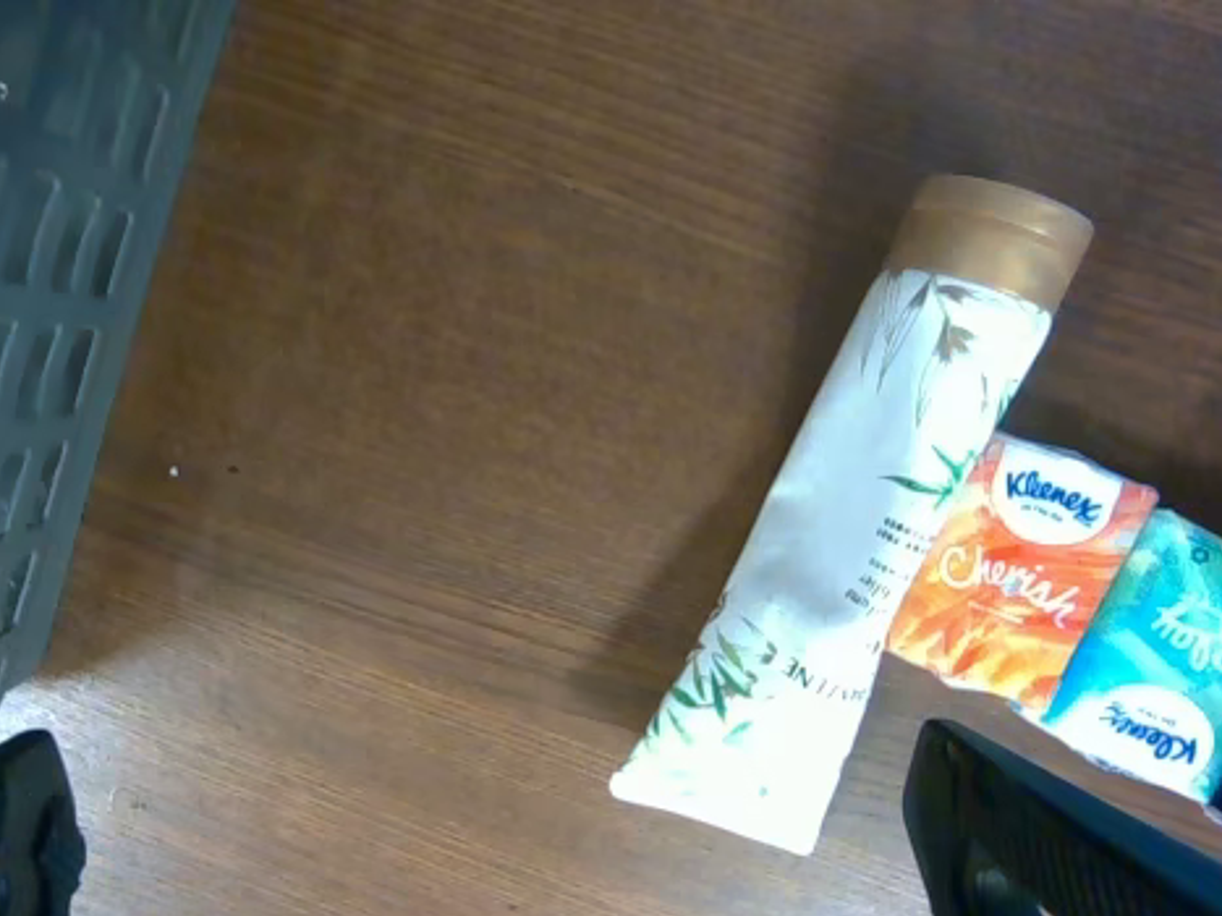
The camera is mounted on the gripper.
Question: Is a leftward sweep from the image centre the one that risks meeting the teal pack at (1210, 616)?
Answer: No.

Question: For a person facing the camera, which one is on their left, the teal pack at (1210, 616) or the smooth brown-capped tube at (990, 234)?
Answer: The teal pack.

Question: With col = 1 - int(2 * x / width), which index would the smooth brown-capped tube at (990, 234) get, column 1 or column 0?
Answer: Column 0.

